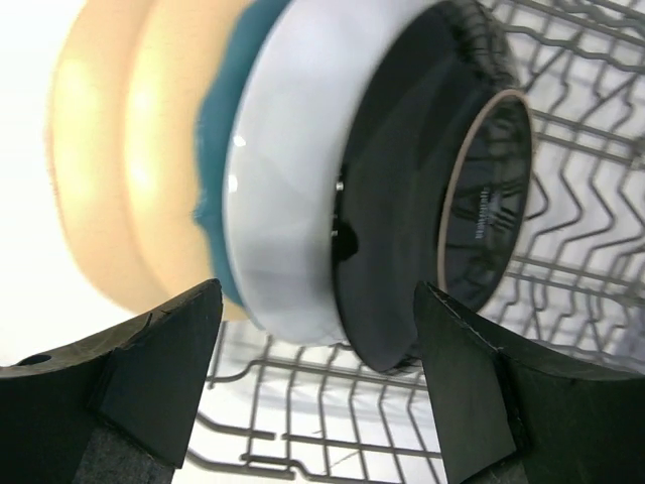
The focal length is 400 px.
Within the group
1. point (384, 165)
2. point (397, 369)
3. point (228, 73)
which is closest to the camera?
point (228, 73)

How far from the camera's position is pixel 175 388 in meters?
0.107

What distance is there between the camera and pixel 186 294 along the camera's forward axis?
124mm

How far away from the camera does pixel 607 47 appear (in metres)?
0.299

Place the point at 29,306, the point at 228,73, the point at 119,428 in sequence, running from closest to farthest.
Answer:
the point at 119,428 < the point at 228,73 < the point at 29,306

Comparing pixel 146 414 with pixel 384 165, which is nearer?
pixel 146 414

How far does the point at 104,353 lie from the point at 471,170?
178mm

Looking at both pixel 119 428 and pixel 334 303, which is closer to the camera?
pixel 119 428

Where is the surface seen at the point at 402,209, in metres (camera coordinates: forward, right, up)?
(0.177, 0.032, 0.014)

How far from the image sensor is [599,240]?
1.138 feet

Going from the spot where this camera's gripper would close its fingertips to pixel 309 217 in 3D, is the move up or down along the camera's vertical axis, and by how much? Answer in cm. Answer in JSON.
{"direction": "up", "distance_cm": 2.8}

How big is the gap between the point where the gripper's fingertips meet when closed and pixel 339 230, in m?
0.030

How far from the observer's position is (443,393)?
0.356 ft

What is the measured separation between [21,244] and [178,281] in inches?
7.87

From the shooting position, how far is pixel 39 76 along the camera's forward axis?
26.7 centimetres

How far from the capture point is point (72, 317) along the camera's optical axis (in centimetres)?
31.9

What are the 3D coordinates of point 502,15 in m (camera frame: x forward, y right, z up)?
(0.286, 0.125, 0.164)

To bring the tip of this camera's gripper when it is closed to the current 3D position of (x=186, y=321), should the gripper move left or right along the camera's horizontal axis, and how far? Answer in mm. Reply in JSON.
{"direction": "left", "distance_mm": 36}

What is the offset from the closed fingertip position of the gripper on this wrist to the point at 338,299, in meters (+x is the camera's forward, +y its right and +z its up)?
(0.030, 0.009, -0.009)

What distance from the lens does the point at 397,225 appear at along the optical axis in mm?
178

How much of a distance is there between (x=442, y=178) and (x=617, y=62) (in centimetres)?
23.8

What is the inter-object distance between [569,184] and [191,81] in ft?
1.020

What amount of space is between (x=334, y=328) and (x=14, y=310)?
0.272 meters

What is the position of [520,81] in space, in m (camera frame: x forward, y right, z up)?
(0.301, 0.146, 0.122)

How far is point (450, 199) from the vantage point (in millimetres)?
185

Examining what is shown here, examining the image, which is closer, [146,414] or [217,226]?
[146,414]

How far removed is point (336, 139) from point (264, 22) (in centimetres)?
5.2
